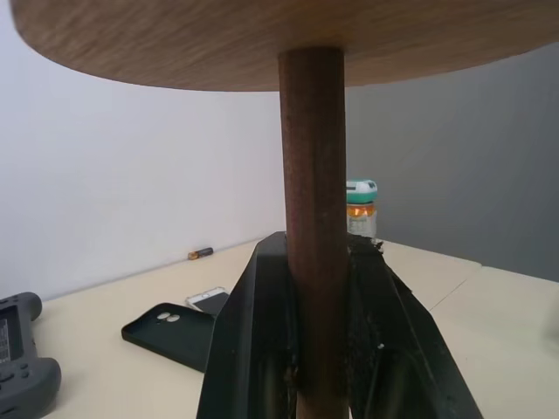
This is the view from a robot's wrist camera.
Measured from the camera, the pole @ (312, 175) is 2.6 inches away.
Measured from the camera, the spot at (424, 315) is 2.5 inches away.
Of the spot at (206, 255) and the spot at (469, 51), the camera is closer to the spot at (469, 51).
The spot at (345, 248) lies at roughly 2.7 inches from the camera.
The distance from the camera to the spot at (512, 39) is 2.8 inches.
